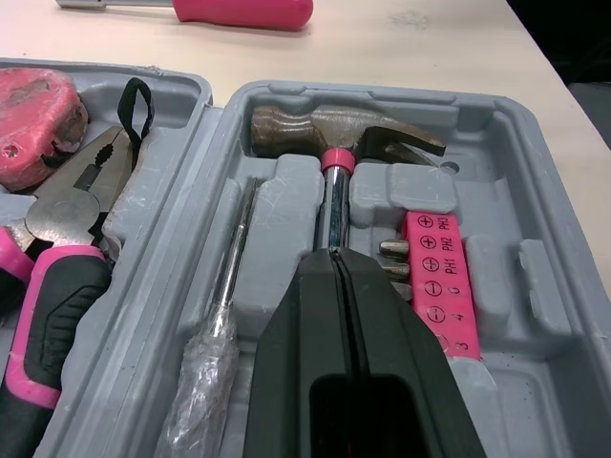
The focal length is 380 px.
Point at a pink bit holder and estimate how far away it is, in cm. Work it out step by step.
Position in the image: (434, 277)
Edges: (411, 290), (470, 282)
Size in pixels = sqrt((470 - 411)^2 + (290 - 282)^2) = 60 px
Actual size ≈ 1.7 cm
Depth = focal length * actual size / size in pixels = 380 * 1.7 / 60 = 10.8 cm
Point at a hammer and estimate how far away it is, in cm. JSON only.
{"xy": [334, 135], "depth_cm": 14.0}
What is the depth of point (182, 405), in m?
0.09
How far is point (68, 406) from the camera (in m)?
0.09
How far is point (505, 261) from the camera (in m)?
0.12
